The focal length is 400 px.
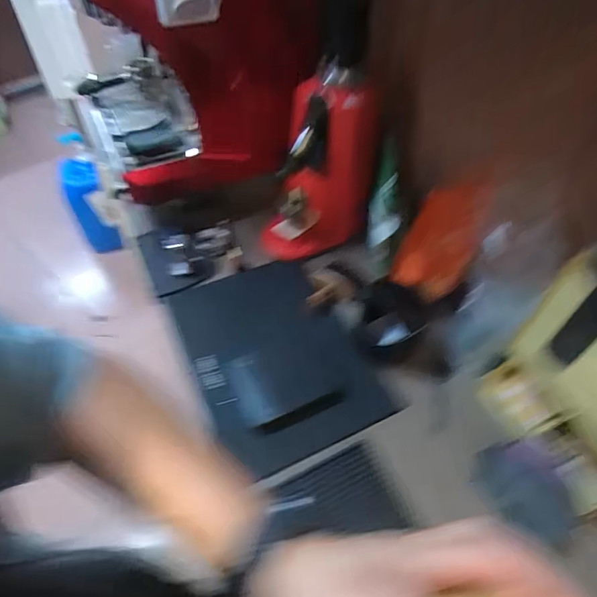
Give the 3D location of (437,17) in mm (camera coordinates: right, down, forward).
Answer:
(253, -511, 735)

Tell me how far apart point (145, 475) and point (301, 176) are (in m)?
0.710

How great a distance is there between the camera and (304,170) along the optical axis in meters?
0.847

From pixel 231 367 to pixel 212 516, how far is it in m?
0.423

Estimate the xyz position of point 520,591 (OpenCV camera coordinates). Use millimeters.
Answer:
(108, 143, 198)

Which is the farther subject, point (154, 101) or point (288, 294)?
point (154, 101)

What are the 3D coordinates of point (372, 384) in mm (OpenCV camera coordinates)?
(121, 140, 659)

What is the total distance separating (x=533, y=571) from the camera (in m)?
0.203

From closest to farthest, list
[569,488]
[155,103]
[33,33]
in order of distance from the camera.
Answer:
1. [569,488]
2. [155,103]
3. [33,33]

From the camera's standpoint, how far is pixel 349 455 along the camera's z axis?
1.961ft

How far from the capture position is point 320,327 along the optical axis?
0.757 m

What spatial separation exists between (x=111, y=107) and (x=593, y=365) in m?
1.143

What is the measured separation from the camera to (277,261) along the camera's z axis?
849 millimetres

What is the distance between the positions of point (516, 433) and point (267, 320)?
0.468m

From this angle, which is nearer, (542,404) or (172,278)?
(542,404)

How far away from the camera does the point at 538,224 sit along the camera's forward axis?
20.11 inches

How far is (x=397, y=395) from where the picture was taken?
661 mm

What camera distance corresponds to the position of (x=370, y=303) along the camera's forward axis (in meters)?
0.711

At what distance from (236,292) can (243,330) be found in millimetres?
80

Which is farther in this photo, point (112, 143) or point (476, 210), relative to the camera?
point (112, 143)

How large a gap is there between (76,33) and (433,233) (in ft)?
5.216

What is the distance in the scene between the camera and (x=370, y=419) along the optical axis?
2.086 ft

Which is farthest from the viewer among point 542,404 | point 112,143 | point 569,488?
point 112,143
